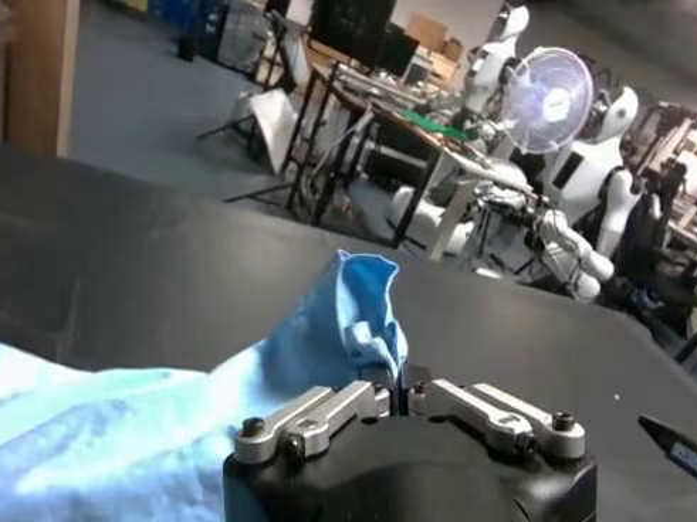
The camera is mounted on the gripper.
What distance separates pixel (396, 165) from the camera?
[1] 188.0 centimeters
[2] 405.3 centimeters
[2] 405.3 centimeters

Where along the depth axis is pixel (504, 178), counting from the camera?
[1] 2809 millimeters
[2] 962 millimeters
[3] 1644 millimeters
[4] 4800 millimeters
[3] 1644 millimeters

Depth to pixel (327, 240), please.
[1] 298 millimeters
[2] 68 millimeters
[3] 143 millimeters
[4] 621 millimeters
[4] 621 millimeters

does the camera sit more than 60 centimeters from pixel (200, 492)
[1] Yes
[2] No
[2] No

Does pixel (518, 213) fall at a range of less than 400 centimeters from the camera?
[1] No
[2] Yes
[2] Yes

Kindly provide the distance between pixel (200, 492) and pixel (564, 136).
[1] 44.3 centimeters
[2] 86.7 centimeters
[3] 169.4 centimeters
[3] 169.4 centimeters

